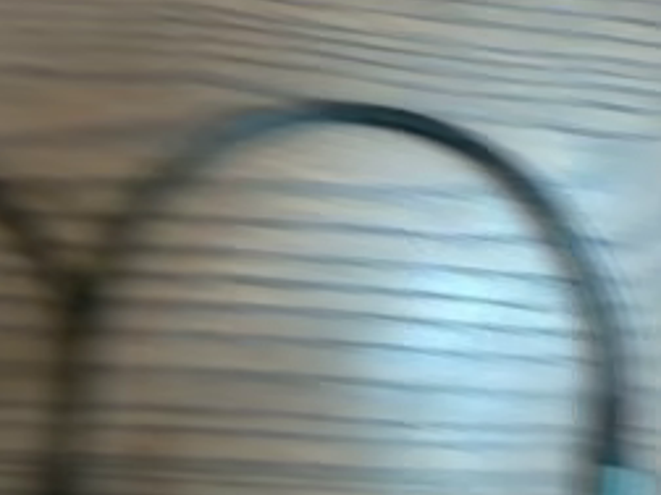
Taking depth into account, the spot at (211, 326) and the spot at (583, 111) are 4.0 inches apart.
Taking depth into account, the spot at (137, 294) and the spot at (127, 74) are 1.9 inches apart.
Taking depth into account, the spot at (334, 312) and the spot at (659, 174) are 3.4 inches apart.
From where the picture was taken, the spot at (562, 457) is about 7.9 inches away.
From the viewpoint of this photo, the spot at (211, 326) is 7.8 inches away.
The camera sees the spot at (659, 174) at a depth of 8.0 inches.
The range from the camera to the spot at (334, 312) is 7.8 inches.
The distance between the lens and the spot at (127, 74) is 7.8 inches.
